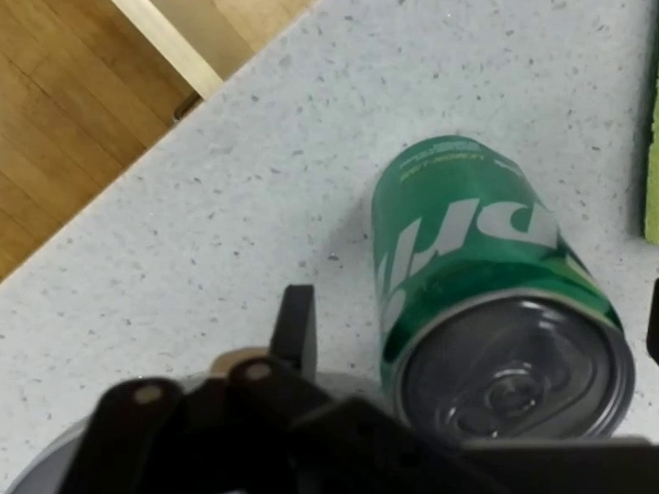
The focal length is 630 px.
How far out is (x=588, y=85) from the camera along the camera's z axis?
0.682 ft

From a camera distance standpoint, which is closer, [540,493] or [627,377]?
[540,493]

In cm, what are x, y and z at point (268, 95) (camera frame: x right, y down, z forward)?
(-2.0, -5.0, 20.9)

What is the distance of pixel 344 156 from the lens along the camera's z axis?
218 millimetres

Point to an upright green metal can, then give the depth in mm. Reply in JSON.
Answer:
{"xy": [453, 217], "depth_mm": 161}

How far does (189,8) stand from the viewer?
30.7cm

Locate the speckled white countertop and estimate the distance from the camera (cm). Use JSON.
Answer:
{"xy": [241, 217], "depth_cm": 22.8}

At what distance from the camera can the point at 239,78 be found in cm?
20.6

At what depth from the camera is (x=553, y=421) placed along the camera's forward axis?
146 millimetres

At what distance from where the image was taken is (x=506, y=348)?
139mm

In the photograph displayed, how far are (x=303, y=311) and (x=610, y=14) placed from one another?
14.4 cm

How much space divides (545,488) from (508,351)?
5.4 centimetres

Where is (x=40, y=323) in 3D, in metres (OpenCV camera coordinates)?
(-0.110, 0.029, 0.246)

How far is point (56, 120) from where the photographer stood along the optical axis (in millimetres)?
1158

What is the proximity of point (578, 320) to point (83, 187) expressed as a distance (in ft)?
3.947

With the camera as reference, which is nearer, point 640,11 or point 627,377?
point 627,377

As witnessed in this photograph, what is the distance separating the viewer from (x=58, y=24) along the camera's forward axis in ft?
3.558

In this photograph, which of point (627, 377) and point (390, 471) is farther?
point (627, 377)

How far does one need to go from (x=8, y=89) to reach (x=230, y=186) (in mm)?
1089
